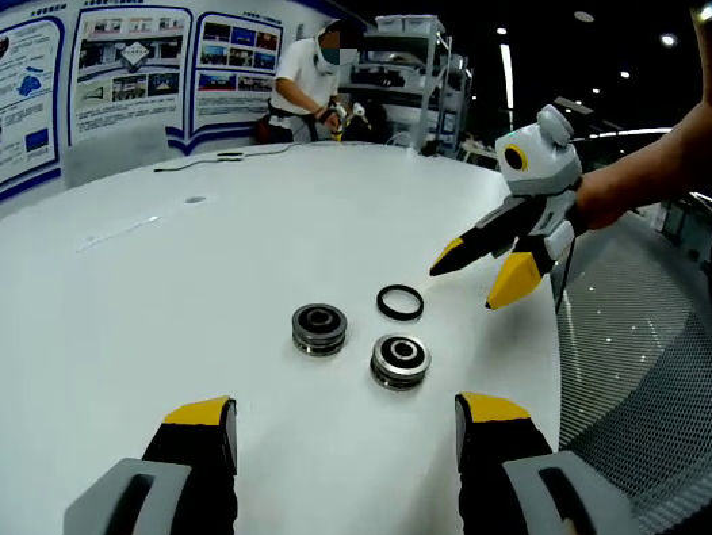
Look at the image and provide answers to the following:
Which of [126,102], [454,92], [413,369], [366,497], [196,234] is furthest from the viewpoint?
[454,92]

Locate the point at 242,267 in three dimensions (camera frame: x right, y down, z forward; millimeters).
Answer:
(-122, 0, 294)

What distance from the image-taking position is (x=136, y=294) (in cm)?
22.5

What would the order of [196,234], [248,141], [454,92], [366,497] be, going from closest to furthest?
[366,497] → [196,234] → [248,141] → [454,92]

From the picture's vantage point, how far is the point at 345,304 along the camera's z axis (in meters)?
0.263

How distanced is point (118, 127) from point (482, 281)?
89.18 inches

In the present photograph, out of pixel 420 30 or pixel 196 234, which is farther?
pixel 420 30

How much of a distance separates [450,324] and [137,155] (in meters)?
1.107

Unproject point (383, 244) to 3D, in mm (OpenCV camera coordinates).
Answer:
(38, -31, 385)

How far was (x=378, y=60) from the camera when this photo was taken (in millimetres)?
2997

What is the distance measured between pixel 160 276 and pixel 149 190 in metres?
0.422

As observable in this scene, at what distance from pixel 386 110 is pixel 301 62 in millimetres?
1479

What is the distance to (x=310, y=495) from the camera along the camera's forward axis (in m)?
0.114

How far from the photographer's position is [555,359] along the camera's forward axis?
8.60 inches

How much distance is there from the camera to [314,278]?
0.964ft

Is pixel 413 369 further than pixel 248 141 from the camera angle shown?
No

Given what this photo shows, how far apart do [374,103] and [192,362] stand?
287.3 centimetres

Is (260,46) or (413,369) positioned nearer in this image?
(413,369)

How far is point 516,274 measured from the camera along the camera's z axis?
0.175m

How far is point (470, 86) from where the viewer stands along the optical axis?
320.6 centimetres

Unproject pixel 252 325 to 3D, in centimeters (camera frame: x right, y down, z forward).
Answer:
(-8.5, 4.8, 22.1)

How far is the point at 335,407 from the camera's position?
0.168m

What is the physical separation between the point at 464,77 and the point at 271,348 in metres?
3.897
